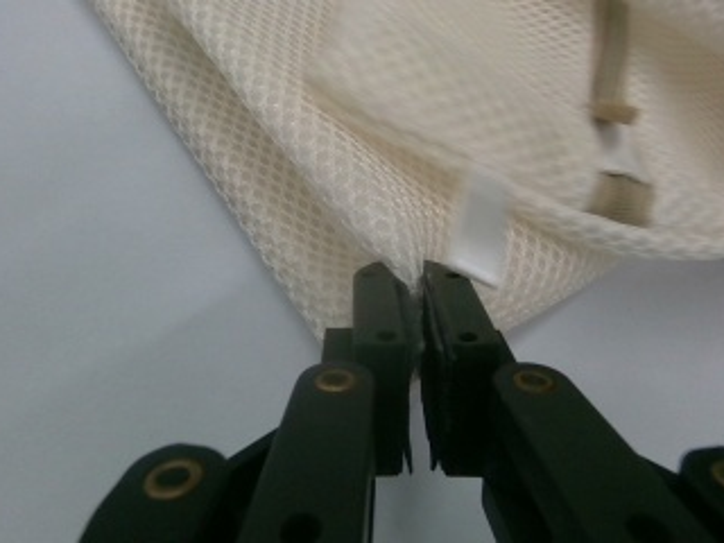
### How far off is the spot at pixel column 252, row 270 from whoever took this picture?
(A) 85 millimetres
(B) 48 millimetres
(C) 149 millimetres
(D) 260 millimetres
(C) 149 millimetres

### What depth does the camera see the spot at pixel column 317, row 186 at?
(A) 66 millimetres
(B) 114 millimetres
(B) 114 millimetres

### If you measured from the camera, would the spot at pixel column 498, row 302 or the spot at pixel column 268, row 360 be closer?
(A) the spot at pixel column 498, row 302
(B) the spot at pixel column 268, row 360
(A) the spot at pixel column 498, row 302

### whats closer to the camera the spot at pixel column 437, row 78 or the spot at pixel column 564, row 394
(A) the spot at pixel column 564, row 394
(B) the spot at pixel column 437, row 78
(A) the spot at pixel column 564, row 394

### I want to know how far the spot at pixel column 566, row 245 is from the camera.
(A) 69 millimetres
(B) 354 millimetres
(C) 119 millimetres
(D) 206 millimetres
(C) 119 millimetres

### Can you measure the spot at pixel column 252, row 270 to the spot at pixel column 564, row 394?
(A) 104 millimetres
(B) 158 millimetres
(A) 104 millimetres

